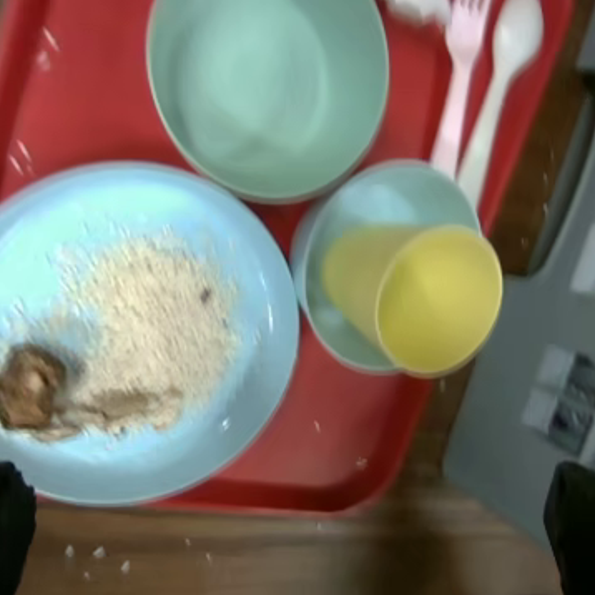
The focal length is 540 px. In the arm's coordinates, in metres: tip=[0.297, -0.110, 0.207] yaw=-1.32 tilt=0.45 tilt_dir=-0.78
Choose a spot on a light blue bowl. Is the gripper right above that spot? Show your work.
Light blue bowl: at (98, 203)
Going straight down, the gripper lands at: (134, 276)
Gap right in the picture ≈ -0.015 m
Gap up in the picture ≈ 0.038 m
Picture right, in the arm's axes = (cos(yaw), sin(yaw)) = (cos(-1.32), sin(-1.32)) = (0.248, -0.969)
Picture up, in the arm's axes = (-sin(yaw), cos(yaw)) = (0.969, 0.248)
Move = gap right · picture right + gap up · picture up = -0.015 · (0.248, -0.969) + 0.038 · (0.969, 0.248) = (0.033, 0.024) m
Goal = tip + move = (0.297, -0.110) + (0.033, 0.024) = (0.330, -0.086) m
Distance to move = √(0.033² + 0.024²) = 0.041 m
Lined up (within 0.02 m)? 0.041 ≥ 0.02, so no
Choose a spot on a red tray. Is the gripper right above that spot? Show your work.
Red tray: at (65, 100)
Going straight down, the gripper lands at: (134, 276)
Gap right in the picture ≈ -0.027 m
Gap up in the picture ≈ 0.087 m
Picture right, in the arm's axes = (cos(yaw), sin(yaw)) = (cos(-1.32), sin(-1.32)) = (0.248, -0.969)
Picture up, in the arm's axes = (-sin(yaw), cos(yaw)) = (0.969, 0.248)
Move = gap right · picture right + gap up · picture up = -0.027 · (0.248, -0.969) + 0.087 · (0.969, 0.248) = (0.078, 0.048) m
Goal = tip + move = (0.297, -0.110) + (0.078, 0.048) = (0.375, -0.062) m
Distance to move = √(0.078² + 0.048²) = 0.092 m
Lined up (within 0.02 m)? 0.092 ≥ 0.02, so no
